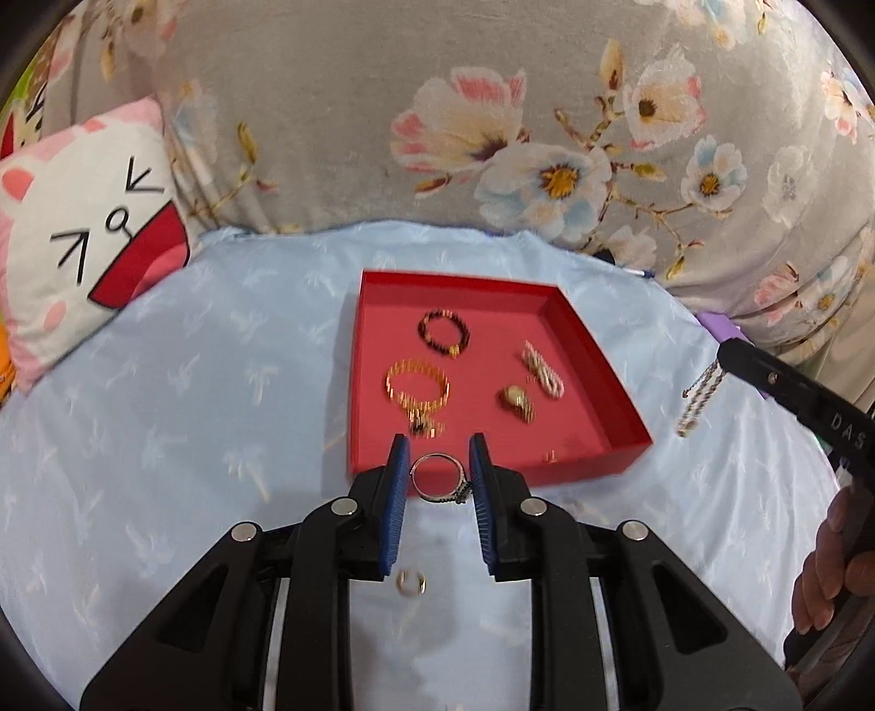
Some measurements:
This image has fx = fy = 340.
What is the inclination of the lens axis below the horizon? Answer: 42 degrees
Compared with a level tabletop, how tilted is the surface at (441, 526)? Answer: 0 degrees
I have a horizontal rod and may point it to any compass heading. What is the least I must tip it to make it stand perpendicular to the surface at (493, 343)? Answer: 88 degrees
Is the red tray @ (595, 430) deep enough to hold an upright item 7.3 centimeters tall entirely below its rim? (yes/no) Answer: no
